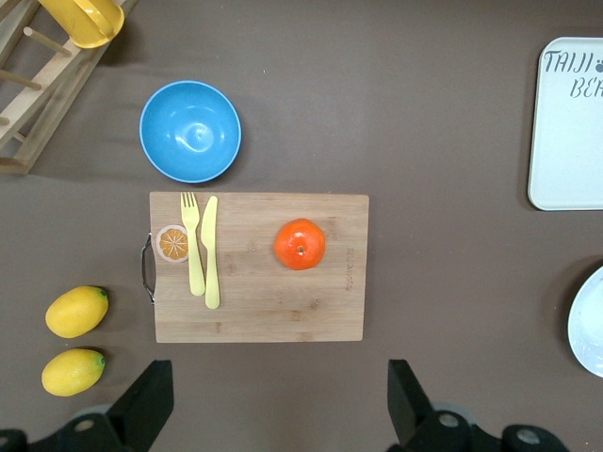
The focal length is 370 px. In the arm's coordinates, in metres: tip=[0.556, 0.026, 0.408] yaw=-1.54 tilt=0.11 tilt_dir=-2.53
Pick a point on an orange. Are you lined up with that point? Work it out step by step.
Orange: at (300, 240)
Spot straight below the gripper: (281, 226)
Gap right in the image ≈ 0.025 m
Gap up in the image ≈ -0.015 m
Image right, in the arm's axes = (cos(yaw), sin(yaw)) = (cos(-1.54), sin(-1.54)) = (0.031, -1.000)
Image up, in the arm's axes = (-sin(yaw), cos(yaw)) = (1.000, 0.031)
Move = gap right × image right + gap up × image up = 0.025 × (0.031, -1.000) + (-0.015) × (1.000, 0.031) = (-0.014, -0.025) m
New position = tip + move = (0.556, 0.026) + (-0.014, -0.025) = (0.542, 0.001) m
Distance to move = √((-0.014)² + (-0.025)²) = 0.029 m
Lined up (within 0.02 m)? 0.029 ≥ 0.02, so no
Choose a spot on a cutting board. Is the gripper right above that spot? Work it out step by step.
Cutting board: at (273, 303)
Spot straight below the gripper: (281, 226)
Gap right in the image ≈ -0.017 m
Gap up in the image ≈ -0.126 m
Image right, in the arm's axes = (cos(yaw), sin(yaw)) = (cos(-1.54), sin(-1.54)) = (0.031, -1.000)
Image up, in the arm's axes = (-sin(yaw), cos(yaw)) = (1.000, 0.031)
Move = gap right × image right + gap up × image up = -0.017 × (0.031, -1.000) + (-0.126) × (1.000, 0.031) = (-0.127, 0.013) m
New position = tip + move = (0.556, 0.026) + (-0.127, 0.013) = (0.429, 0.039) m
Distance to move = √((-0.127)² + 0.013²) = 0.128 m
Lined up (within 0.02 m)? 0.128 ≥ 0.02, so no
